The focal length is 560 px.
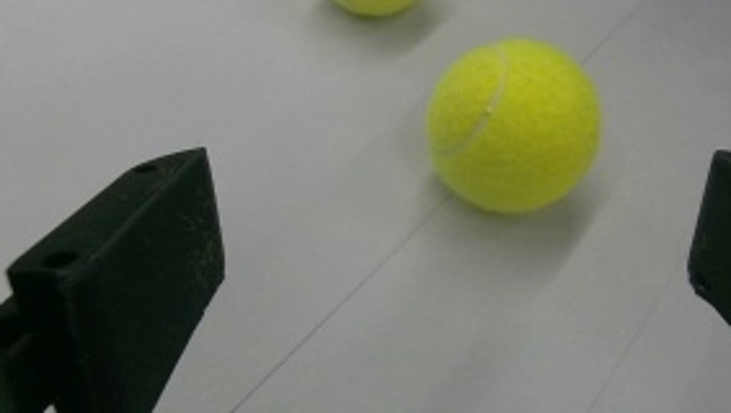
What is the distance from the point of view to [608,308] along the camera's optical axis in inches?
7.99

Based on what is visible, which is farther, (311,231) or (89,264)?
(311,231)

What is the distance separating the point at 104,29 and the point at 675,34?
0.316 metres

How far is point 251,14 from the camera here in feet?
1.061

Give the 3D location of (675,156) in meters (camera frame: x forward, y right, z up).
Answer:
(0.249, 0.145, 0.024)

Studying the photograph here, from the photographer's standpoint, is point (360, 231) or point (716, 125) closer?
point (360, 231)

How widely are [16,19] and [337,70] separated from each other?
7.20 inches

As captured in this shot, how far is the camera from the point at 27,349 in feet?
0.223

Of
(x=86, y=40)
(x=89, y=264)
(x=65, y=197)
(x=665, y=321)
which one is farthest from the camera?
(x=86, y=40)

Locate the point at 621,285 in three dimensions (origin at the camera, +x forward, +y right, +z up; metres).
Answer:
(0.209, 0.100, -0.031)

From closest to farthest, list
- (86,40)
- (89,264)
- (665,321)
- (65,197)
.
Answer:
(89,264)
(665,321)
(65,197)
(86,40)

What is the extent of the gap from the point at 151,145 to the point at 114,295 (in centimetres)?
20.3

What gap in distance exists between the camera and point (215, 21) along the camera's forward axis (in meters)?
0.320

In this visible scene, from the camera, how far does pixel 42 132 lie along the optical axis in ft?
0.886

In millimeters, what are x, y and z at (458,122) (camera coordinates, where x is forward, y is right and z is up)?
(198, 33, 30)

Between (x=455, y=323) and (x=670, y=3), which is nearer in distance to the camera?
(x=455, y=323)

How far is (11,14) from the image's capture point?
0.332m

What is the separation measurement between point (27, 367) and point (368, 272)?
6.08 inches

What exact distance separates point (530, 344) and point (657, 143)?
0.127 metres

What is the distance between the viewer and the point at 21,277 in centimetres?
6.7

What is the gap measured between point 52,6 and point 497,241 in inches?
11.17

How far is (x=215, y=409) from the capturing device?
0.611 ft

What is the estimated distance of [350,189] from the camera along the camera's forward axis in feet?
0.794
